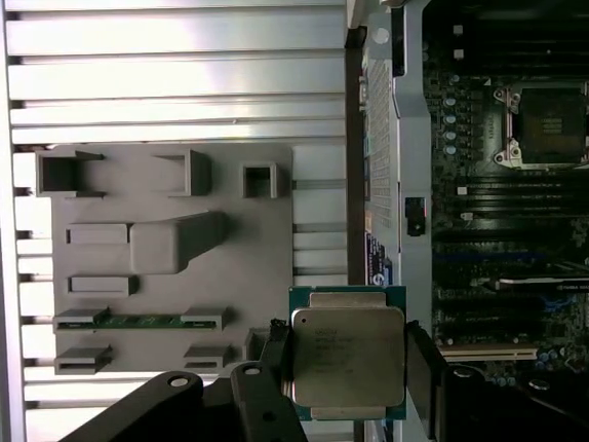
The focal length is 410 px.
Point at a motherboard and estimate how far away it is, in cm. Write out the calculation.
Position in the image: (544, 105)
Edges: (539, 21), (539, 369)
Span in pixels = 369 - 21 = 348 px
Actual span ≈ 30.5 cm
Depth = focal length * actual span / span in pixels = 410 * 30.5 / 348 = 35.9 cm
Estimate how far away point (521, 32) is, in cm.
35.1
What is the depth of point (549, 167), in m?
0.355
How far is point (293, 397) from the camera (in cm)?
15.3
